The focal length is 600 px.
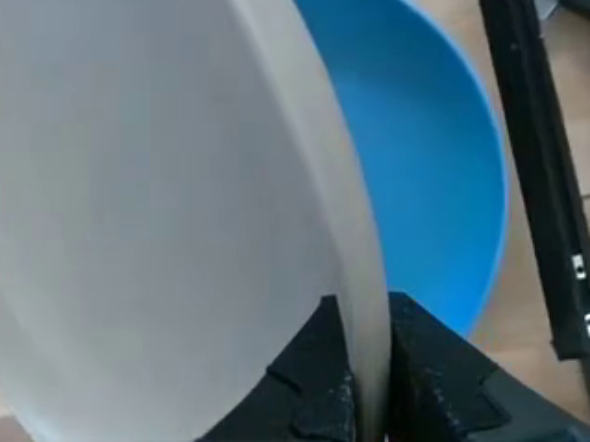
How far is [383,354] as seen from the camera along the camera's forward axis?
8.4cm

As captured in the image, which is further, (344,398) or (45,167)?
(45,167)

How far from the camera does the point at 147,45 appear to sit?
12.0 cm

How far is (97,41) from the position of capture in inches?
5.18

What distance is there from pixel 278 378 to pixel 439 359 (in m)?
0.021

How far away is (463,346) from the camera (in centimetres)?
8.2

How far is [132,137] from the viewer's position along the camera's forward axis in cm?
13.9

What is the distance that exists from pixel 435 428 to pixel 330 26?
222 millimetres

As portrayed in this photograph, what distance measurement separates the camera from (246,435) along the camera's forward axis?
6.0cm

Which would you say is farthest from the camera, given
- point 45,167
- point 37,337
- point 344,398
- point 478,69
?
point 478,69

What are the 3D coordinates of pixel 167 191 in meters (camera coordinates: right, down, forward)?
(-0.029, -0.007, 0.138)

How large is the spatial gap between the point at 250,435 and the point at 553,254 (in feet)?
0.614

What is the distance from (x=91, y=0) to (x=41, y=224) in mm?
79

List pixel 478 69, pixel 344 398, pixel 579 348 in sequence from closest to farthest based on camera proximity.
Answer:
1. pixel 344 398
2. pixel 579 348
3. pixel 478 69

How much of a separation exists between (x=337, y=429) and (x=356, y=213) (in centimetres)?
2.9

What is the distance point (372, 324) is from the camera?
81 millimetres

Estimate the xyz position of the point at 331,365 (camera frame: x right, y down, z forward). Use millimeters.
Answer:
(5, 18, 76)

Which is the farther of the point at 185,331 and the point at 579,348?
the point at 579,348

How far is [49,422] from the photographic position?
0.609ft

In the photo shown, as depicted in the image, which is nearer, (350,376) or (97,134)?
(350,376)

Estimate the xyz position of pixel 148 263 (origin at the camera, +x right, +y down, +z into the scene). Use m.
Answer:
(-0.037, 0.011, 0.155)

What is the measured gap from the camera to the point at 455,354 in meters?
0.079
